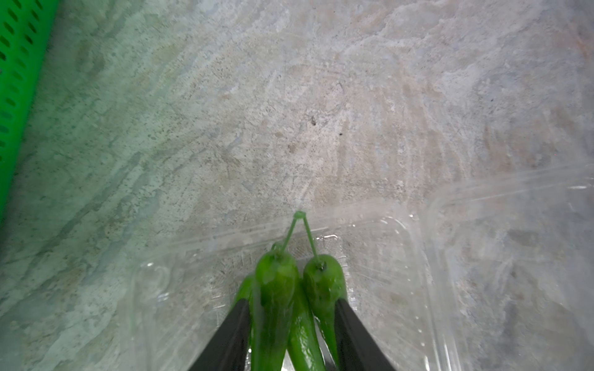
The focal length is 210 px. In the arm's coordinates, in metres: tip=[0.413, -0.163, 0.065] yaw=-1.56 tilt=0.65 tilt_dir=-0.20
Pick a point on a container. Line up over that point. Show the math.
Container: at (471, 291)
Where the gripper would land: (290, 300)
Error right in the image ≈ 0.146 m
Error up in the image ≈ -0.014 m (measured in the arm's xy plane; from this camera angle, the point appears above the landing spot)
Image right, in the arm's axes = (cos(yaw), sin(yaw)) = (cos(-1.56), sin(-1.56)) = (0.011, -1.000)
Image up, in the arm's axes = (-sin(yaw), cos(yaw)) = (1.000, 0.011)
Move = error right × image right + error up × image up = 0.146 × (0.011, -1.000) + (-0.014) × (1.000, 0.011) = (-0.012, -0.146) m
Target = tip + move = (0.413, -0.163) + (-0.012, -0.146) = (0.401, -0.309) m
Length of the move = √((-0.012)² + (-0.146)²) = 0.146 m
Already lined up (within 0.02 m)? 0.146 ≥ 0.02, so no
